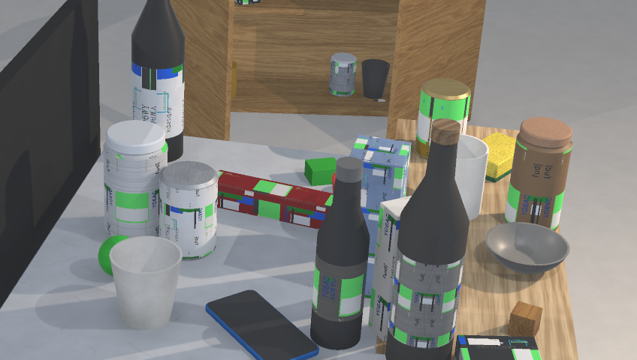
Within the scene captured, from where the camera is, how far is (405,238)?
1399 mm

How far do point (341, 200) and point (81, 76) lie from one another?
59.9cm

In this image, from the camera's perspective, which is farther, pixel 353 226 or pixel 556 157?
pixel 556 157

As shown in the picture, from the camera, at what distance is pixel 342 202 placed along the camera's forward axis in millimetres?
1427

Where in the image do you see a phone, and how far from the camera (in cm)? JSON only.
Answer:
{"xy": [261, 328], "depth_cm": 151.7}

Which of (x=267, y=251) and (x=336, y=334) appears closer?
(x=336, y=334)

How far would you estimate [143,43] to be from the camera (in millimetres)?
1802

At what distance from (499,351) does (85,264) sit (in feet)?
1.76

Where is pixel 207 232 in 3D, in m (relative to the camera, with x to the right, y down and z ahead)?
(-0.141, 0.067, 1.644)

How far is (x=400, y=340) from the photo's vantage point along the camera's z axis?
145.3 centimetres

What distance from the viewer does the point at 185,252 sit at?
5.395ft

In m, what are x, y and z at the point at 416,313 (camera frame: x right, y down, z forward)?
(0.109, 0.148, 1.426)

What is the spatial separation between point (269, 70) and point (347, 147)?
0.44 meters

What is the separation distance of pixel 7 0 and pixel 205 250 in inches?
111.74

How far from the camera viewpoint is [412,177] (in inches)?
74.66

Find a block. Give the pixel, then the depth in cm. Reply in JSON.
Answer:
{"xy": [524, 320], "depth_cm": 153.2}

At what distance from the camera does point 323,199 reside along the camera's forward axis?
5.732ft

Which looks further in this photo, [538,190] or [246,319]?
[538,190]

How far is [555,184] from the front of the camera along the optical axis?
1724mm
